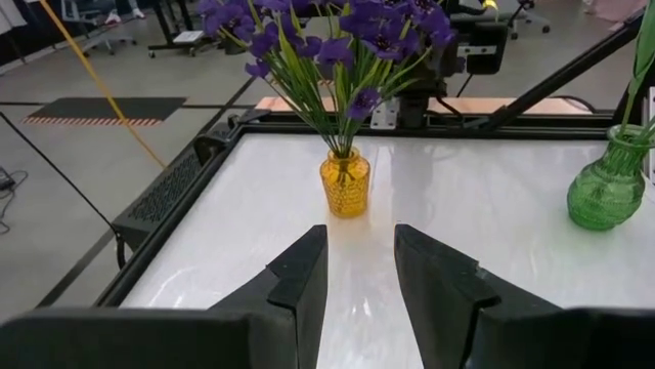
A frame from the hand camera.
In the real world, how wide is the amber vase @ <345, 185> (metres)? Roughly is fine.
0.07 m
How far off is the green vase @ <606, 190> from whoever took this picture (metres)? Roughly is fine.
0.40 m
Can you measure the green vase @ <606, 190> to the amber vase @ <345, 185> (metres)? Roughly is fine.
0.32 m
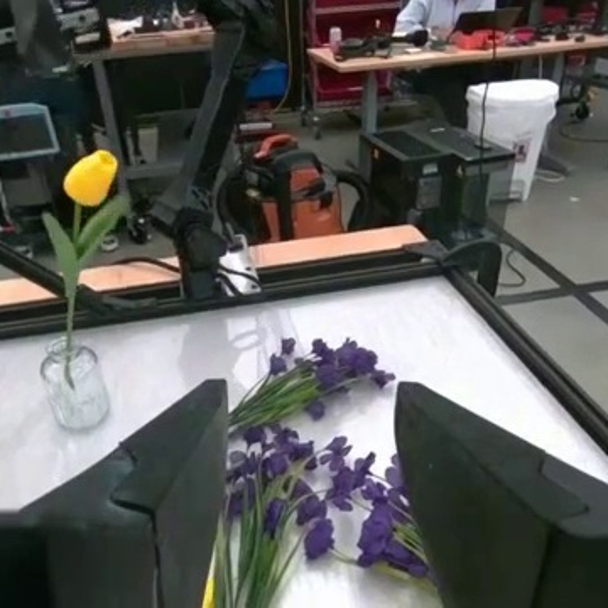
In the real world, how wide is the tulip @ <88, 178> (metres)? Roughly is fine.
0.03 m
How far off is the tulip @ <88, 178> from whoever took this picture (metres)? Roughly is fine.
0.41 m
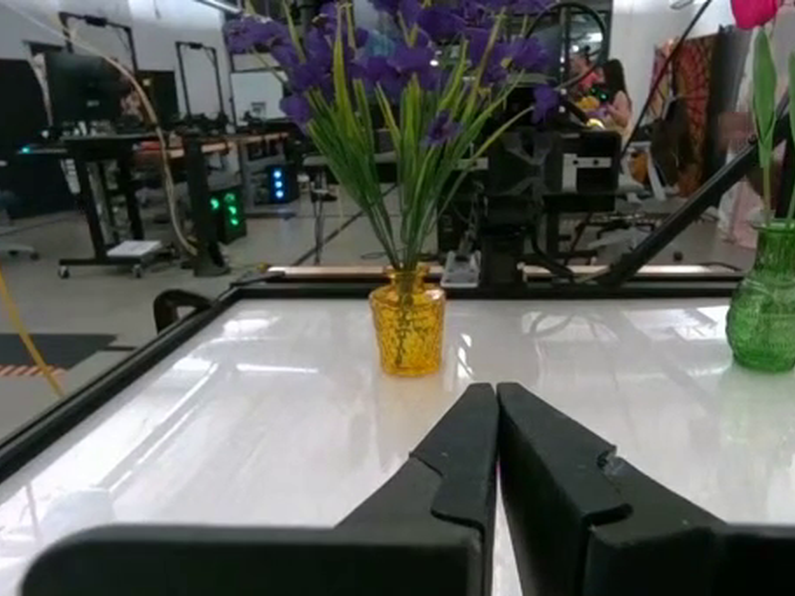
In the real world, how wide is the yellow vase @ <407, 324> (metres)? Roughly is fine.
0.07 m
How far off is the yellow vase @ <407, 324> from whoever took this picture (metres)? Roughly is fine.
0.53 m
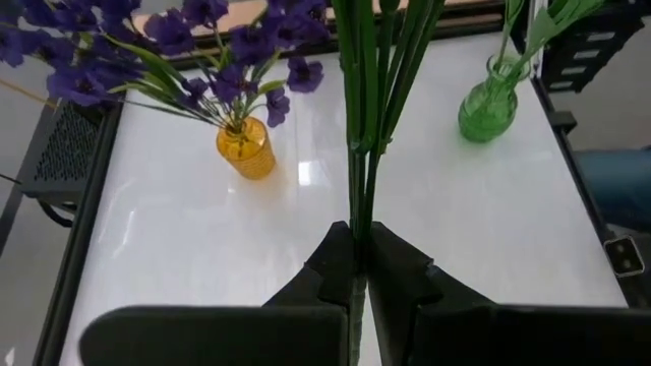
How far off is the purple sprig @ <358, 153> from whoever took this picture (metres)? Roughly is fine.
0.11 m
